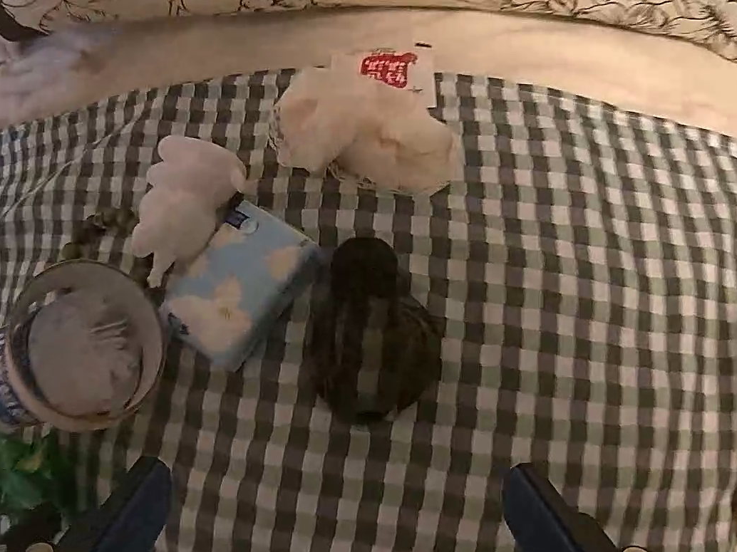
Operator: If you faced the camera, which of your ears, left or right, would be nearer to the light blue tissue pack at (226, 298)?
Options: right | left
Robot: right
Operator: If the screen darkens row by row starting at the bottom, which of the light blue tissue pack at (226, 298) or the white plush toy at (198, 176) goes dark first?
Options: the light blue tissue pack | the white plush toy
Robot: the light blue tissue pack
